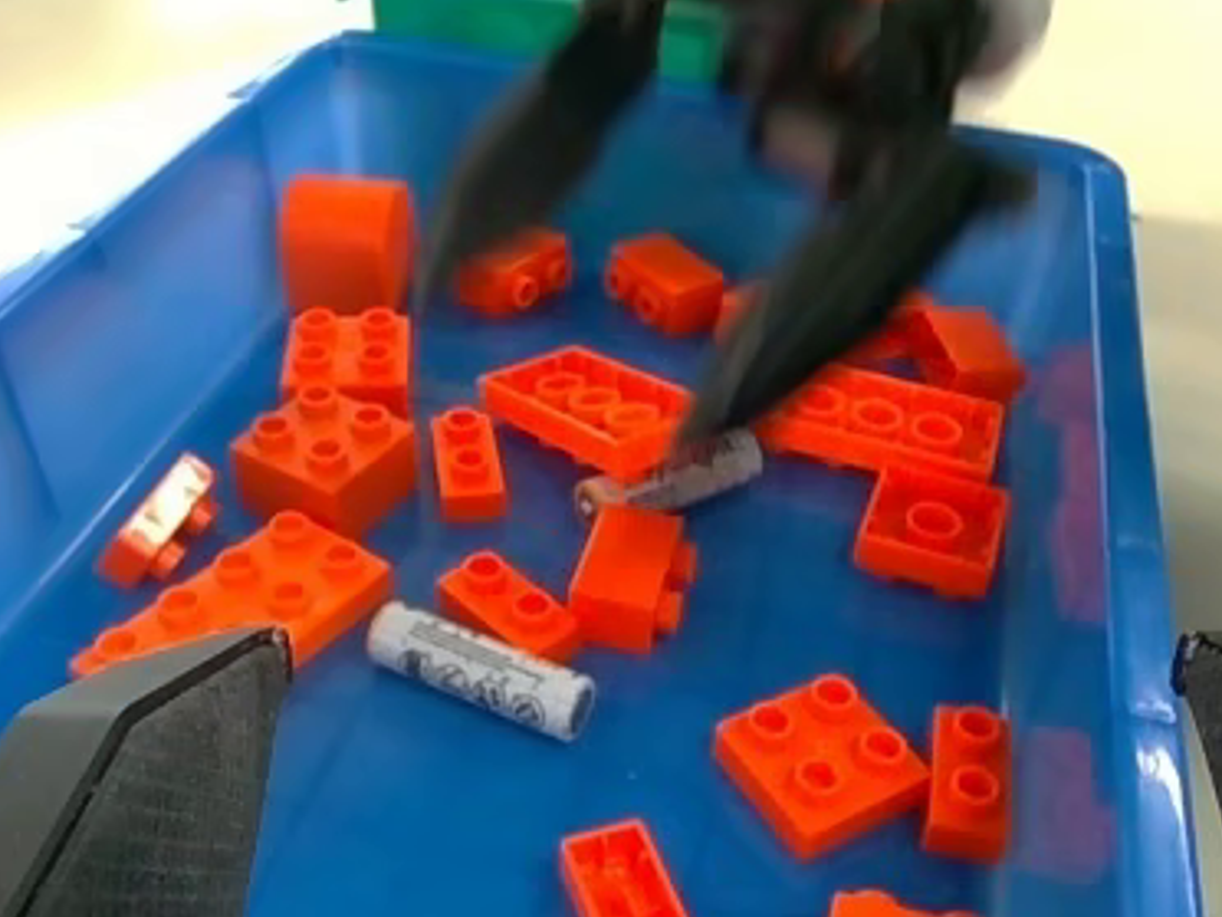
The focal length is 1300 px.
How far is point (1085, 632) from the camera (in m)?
0.22
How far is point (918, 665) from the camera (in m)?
0.27
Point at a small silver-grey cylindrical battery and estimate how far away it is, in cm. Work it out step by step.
Position in the image: (438, 652)
Endpoints: (374, 626), (586, 714)
Apparent size = √((586 - 374)² + (714 - 626)²) = 230 px
Real size ≈ 4.7 cm
Distance from the camera = focal length × real size / apparent size = 1300 × 4.7 / 230 = 26.6 cm
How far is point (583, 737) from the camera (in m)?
0.25
